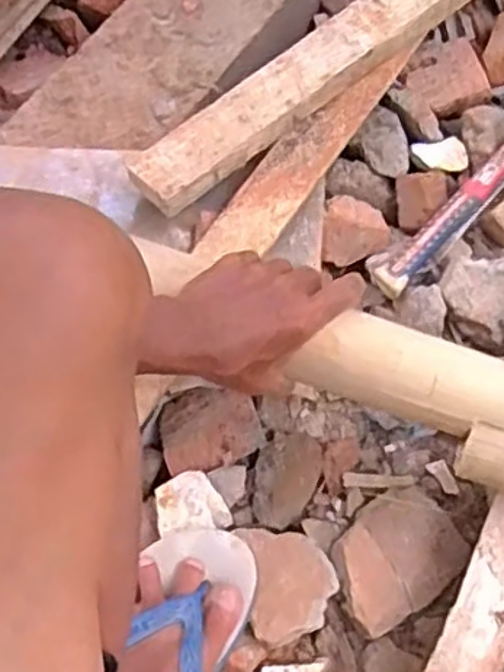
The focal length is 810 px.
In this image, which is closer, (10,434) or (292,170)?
(10,434)

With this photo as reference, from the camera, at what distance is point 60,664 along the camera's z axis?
0.355m

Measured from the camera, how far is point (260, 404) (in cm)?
71.9

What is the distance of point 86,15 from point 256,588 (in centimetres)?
66.4

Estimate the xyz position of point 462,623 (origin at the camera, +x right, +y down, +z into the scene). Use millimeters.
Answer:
(152, 207, 578)

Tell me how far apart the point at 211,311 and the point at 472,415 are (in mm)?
200

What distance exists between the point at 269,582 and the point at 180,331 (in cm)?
23.2

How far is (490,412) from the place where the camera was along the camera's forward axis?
56.6 centimetres

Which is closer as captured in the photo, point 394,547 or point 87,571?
point 87,571

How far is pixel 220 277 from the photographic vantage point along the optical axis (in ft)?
1.831

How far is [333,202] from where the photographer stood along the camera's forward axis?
0.799m

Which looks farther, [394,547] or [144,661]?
[394,547]

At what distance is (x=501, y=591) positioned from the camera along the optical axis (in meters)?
0.585

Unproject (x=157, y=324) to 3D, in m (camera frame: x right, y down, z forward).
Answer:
(-0.058, -0.007, 0.510)

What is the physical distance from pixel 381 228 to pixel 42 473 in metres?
0.543

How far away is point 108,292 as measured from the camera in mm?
329

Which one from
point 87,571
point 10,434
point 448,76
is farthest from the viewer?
point 448,76

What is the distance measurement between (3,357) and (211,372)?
24.6cm

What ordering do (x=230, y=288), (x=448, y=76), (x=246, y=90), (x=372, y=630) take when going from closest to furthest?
(x=230, y=288), (x=372, y=630), (x=246, y=90), (x=448, y=76)

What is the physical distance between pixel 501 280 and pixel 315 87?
0.841ft

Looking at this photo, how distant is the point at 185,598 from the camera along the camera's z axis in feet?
1.987

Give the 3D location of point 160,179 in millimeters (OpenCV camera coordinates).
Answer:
(-81, -141, 738)

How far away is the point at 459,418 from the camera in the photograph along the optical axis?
1.872 ft
